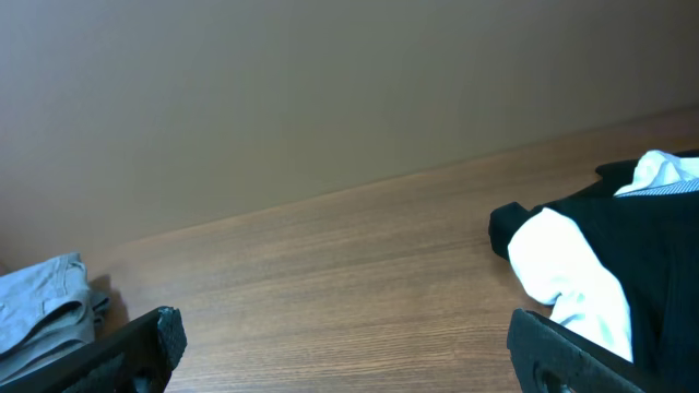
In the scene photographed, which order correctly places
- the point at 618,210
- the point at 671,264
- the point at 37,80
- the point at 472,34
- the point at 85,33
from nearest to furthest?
the point at 671,264 → the point at 618,210 → the point at 472,34 → the point at 85,33 → the point at 37,80

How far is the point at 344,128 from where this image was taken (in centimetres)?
59.2

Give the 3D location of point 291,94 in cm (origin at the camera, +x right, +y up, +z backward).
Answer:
(-8.9, 16.3, -57.3)

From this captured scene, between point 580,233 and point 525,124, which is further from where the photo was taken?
point 525,124

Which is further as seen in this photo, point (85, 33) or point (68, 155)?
point (68, 155)

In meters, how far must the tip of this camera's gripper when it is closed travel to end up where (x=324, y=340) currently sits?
0.273

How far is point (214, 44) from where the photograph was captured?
1.786ft

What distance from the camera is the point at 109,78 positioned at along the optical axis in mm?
590

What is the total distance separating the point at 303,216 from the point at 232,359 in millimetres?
280

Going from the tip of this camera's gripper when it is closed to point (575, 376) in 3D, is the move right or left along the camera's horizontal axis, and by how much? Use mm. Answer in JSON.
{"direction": "right", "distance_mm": 46}

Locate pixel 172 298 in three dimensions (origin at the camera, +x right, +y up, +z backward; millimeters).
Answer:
(-249, -148, -503)

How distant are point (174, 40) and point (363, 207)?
0.394m

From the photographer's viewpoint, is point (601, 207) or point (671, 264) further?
point (601, 207)

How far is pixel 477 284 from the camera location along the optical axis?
13.68 inches

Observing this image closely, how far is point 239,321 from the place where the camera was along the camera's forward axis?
41.1cm

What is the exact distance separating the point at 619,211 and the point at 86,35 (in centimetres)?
76.3

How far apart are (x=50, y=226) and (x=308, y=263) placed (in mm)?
681

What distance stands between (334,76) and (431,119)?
0.169 m

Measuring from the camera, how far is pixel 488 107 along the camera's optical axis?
0.549 meters

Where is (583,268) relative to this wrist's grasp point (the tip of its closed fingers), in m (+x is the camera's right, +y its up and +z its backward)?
(0.192, -0.024, -0.189)

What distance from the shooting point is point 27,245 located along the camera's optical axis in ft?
2.675

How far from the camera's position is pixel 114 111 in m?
0.621

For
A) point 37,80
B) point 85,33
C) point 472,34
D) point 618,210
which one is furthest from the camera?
point 37,80

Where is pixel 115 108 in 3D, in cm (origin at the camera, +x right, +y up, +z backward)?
(-40.7, 15.2, -61.8)

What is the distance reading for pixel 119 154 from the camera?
66.5 cm

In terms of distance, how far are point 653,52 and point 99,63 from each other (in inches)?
32.99

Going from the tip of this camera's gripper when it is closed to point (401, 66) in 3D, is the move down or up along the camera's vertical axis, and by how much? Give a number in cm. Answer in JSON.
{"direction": "up", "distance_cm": 22.9}
